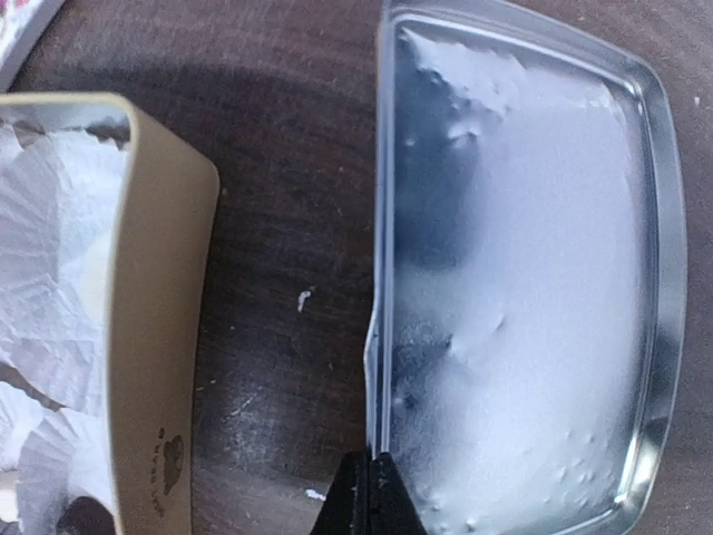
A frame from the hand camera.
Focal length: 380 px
Depth reading at the point at [462, 232]? In centimetres, please. Answer: 10.9
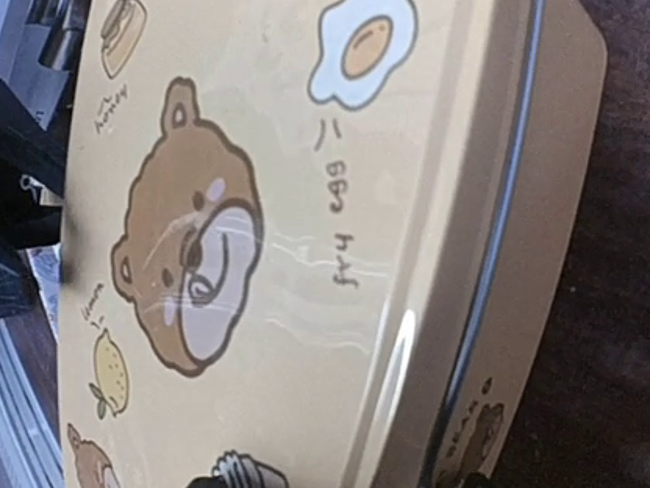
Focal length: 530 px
Depth reading at the point at [94, 402]? In centimetres, please. Answer: 13.0
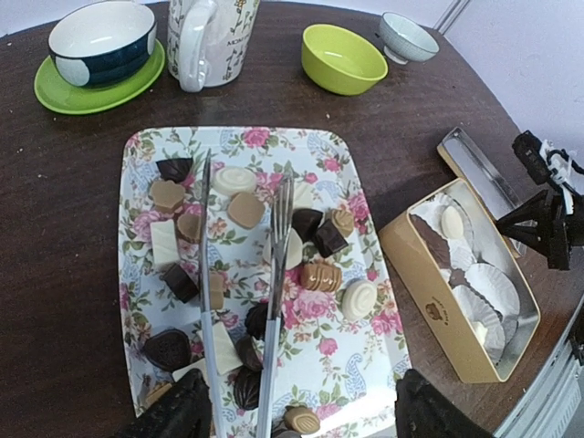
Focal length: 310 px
Depth reading at the point at [554, 278]? In centimetres, please. Answer: 38.1
